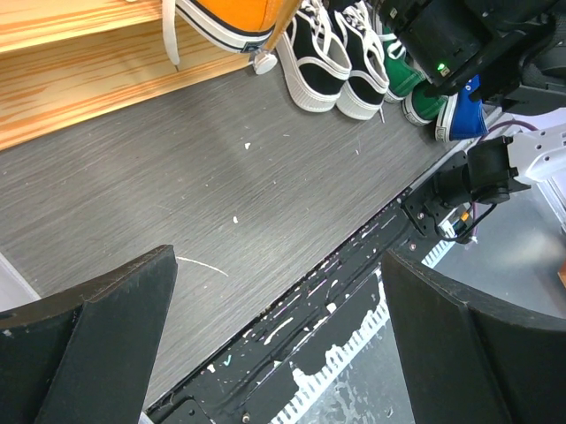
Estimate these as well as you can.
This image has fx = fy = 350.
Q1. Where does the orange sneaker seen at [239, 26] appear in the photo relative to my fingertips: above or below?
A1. Above.

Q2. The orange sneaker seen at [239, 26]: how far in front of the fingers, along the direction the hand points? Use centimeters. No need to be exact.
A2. 22

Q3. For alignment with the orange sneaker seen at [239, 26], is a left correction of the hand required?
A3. Yes.

